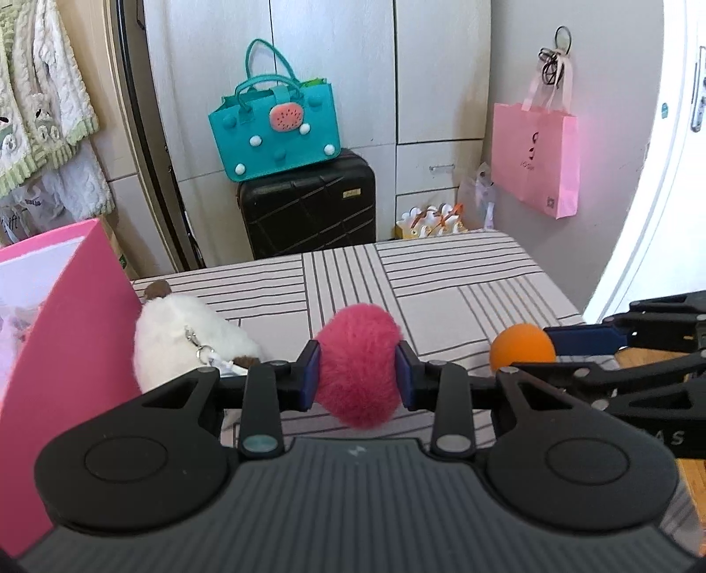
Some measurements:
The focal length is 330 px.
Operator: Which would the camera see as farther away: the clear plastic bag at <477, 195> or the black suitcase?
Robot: the clear plastic bag
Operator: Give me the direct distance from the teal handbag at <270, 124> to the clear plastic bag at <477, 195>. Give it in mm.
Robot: ~707 mm
